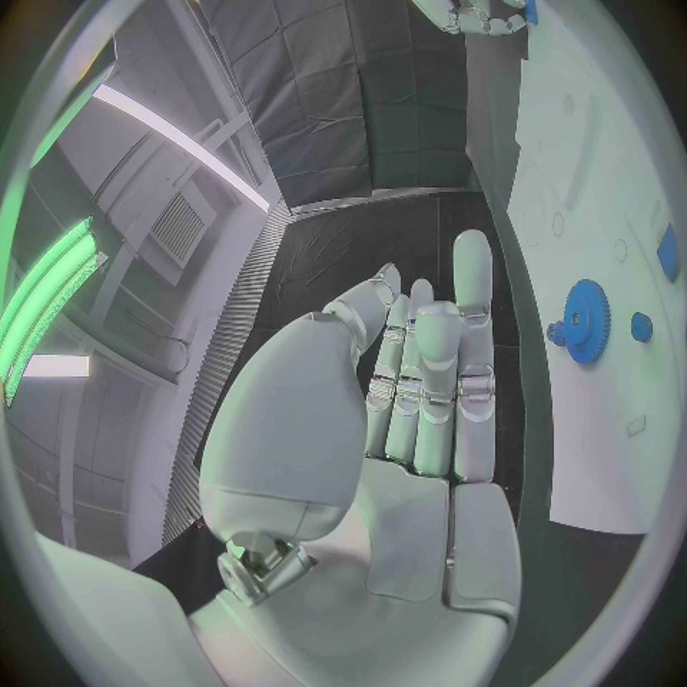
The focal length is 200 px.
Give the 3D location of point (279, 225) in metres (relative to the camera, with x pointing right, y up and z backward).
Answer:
(-0.584, 0.830, -1.506)

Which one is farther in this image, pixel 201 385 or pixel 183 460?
pixel 201 385

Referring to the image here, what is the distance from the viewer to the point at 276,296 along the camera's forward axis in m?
1.14

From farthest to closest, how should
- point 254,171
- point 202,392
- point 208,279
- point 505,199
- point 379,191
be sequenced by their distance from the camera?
point 254,171, point 208,279, point 202,392, point 379,191, point 505,199

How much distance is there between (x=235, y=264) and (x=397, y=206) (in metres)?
1.51

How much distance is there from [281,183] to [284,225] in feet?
1.19

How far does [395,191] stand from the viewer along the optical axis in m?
0.99

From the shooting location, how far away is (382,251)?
889 mm

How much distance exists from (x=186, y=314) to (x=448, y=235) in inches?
88.28

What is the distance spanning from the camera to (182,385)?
142.1 centimetres

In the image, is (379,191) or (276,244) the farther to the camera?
(276,244)

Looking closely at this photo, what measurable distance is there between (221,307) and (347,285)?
4.191ft

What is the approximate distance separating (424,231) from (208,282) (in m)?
1.99

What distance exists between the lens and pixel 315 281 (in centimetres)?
102.3

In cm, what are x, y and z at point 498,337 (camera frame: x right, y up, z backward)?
(57.5, 2.5, -60.9)

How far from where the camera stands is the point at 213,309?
60.87 inches

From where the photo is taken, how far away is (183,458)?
1.10 metres

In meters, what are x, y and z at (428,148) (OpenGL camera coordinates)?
(0.416, 0.808, -0.751)

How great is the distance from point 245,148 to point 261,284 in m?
2.13

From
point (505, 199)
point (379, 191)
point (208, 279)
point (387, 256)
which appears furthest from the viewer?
point (208, 279)

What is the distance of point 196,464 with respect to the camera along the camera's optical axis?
1.09 metres

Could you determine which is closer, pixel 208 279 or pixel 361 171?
pixel 361 171

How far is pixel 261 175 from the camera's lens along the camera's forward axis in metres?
2.04
